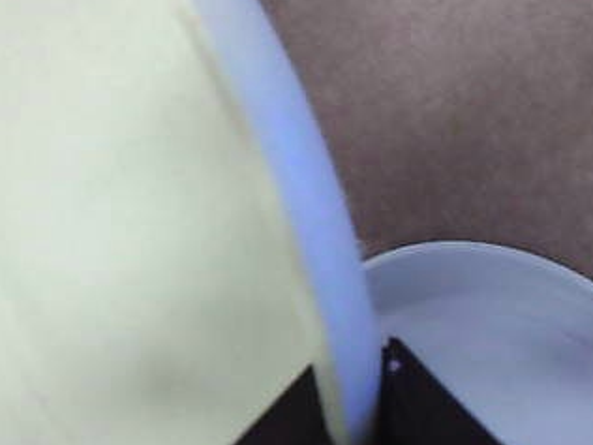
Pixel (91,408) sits 20.0 centimetres from the camera.
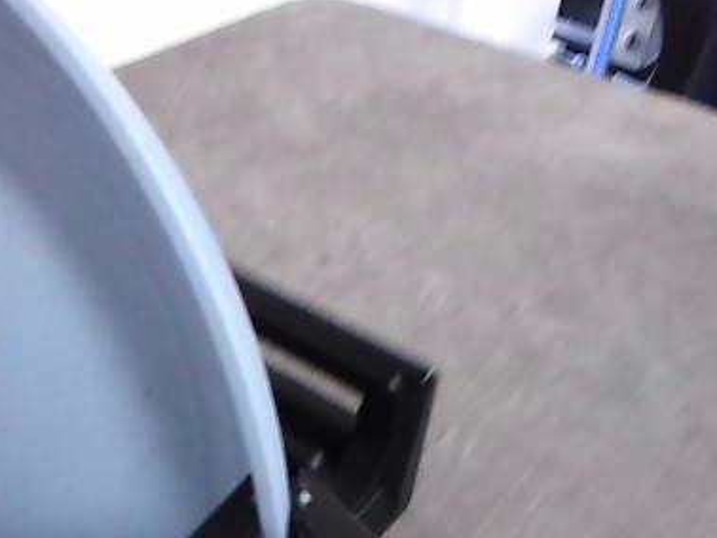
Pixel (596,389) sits 44.2 centimetres from the camera.
